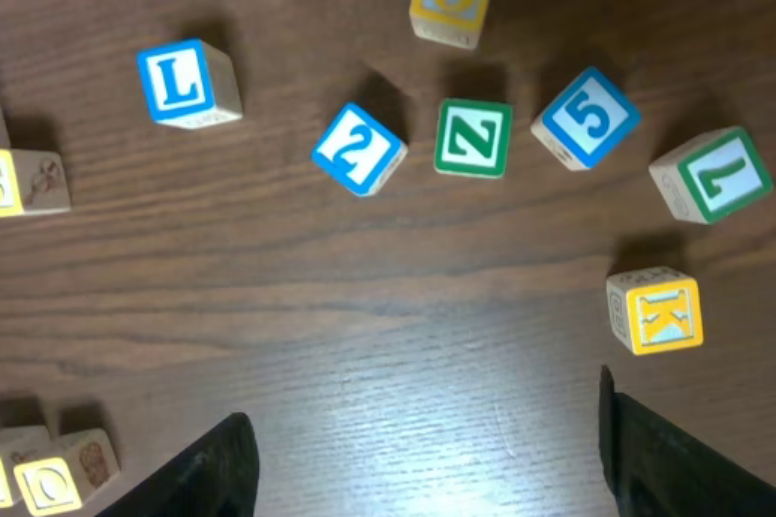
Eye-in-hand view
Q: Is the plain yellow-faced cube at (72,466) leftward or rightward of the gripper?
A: Left
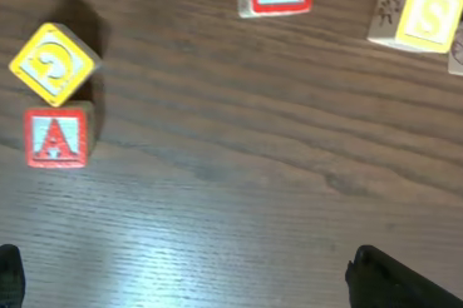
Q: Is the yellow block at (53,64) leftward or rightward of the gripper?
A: Left
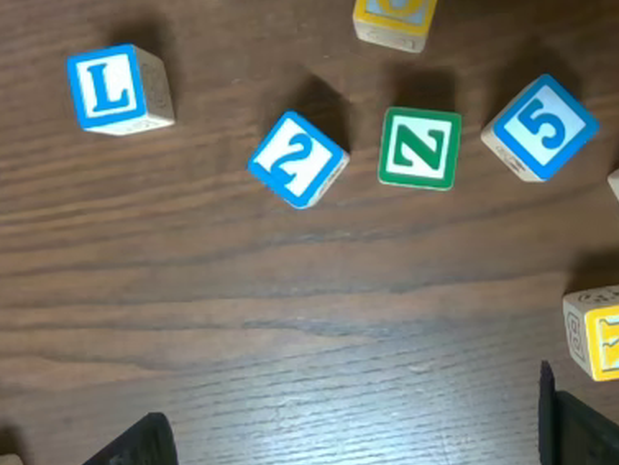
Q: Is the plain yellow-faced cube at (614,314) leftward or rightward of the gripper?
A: Right
